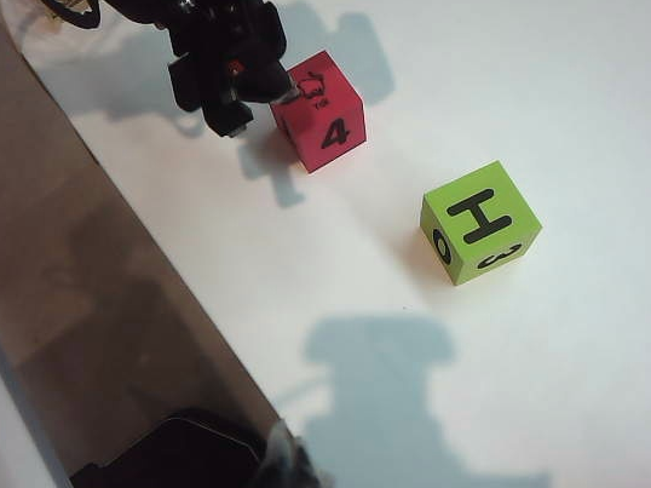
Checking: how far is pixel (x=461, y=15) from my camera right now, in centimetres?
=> 43.5cm
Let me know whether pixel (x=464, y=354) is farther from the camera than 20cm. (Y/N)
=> Y
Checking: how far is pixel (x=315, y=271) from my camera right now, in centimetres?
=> 37.7cm
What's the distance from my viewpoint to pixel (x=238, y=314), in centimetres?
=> 37.3cm
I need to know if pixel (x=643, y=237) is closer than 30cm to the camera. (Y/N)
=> N
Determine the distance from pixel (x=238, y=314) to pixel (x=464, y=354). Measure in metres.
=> 0.150m
